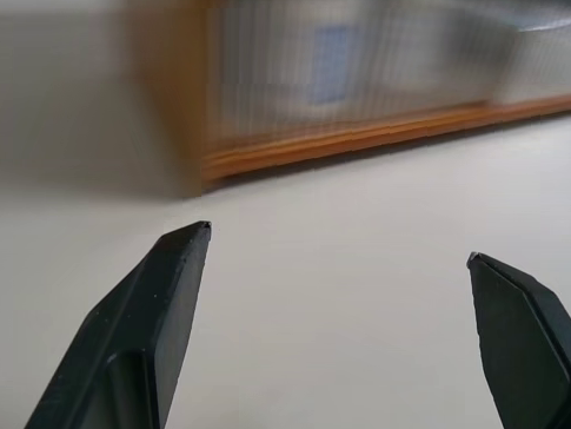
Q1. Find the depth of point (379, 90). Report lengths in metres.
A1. Roughly 0.239 m from the viewpoint.

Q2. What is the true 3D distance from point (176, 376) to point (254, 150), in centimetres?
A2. About 15.5 cm.

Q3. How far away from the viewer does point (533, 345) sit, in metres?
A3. Maybe 0.077 m.

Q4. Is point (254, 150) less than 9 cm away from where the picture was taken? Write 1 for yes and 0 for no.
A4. 0

